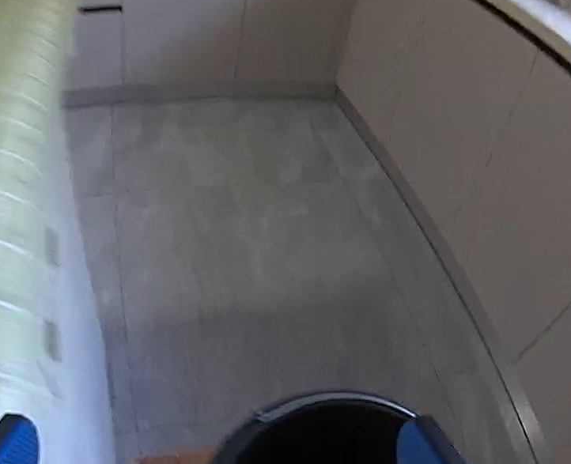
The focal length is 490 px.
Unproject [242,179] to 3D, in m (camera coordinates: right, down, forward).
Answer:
(-0.138, -0.171, 1.571)

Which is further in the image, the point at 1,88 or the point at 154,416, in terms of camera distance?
the point at 154,416

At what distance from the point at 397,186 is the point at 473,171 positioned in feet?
1.343

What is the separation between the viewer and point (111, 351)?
3.473 feet

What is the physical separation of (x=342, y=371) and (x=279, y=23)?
125.8 cm

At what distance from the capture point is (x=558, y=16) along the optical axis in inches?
42.43

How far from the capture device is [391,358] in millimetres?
1207

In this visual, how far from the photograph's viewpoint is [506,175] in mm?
1137

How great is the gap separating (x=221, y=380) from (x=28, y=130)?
90.6 cm

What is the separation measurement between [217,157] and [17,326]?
1494 mm

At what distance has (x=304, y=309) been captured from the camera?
1258 mm

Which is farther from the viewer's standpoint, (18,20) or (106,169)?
(106,169)

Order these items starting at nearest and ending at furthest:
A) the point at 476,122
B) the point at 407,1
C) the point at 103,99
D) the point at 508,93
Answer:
the point at 508,93
the point at 476,122
the point at 407,1
the point at 103,99

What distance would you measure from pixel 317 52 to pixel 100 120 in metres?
0.881

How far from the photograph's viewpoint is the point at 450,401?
45.18 inches

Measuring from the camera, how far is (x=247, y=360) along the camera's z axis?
3.674ft

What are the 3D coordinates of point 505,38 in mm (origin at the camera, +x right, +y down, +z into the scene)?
(555, -485, 1045)

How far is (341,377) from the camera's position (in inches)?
44.88

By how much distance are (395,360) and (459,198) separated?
1.624ft

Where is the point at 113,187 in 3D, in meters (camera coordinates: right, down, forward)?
(-0.532, -0.146, 1.443)

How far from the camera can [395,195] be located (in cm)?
167.3

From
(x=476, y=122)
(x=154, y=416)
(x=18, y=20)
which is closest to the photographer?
(x=18, y=20)

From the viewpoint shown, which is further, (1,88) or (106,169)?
(106,169)
